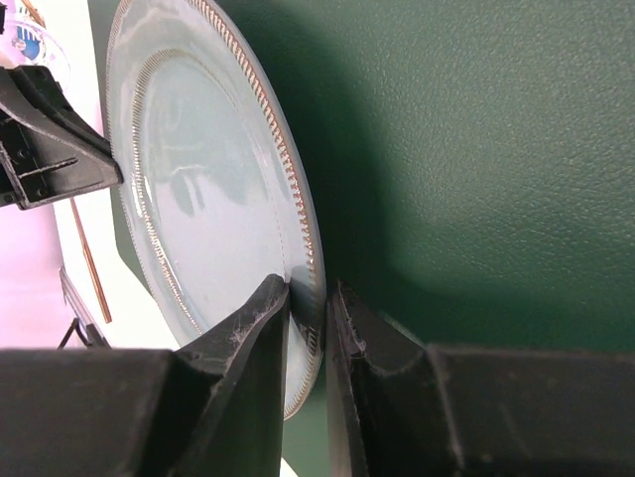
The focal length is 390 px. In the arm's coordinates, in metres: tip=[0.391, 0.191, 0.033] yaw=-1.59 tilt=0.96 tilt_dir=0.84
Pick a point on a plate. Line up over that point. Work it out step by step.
Plate: at (214, 189)
Going straight down, the gripper lands at: (339, 272)
Gap right in the image: about -0.070 m
Gap up in the image: about 0.027 m
Image right, in the arm's axes = (cos(yaw), sin(yaw)) = (cos(-1.59), sin(-1.59)) = (-0.019, -1.000)
Image up, in the arm's axes = (-sin(yaw), cos(yaw)) = (1.000, -0.019)
Move = gap right * image right + gap up * image up = -0.070 * (-0.019, -1.000) + 0.027 * (1.000, -0.019) = (0.028, 0.069) m
Goal = tip + move = (0.391, 0.191) + (0.028, 0.069) = (0.419, 0.260) m
Distance to move = sqrt(0.028^2 + 0.069^2) = 0.074 m
Lined up already (within 0.02 m)? 0.074 >= 0.02, so no
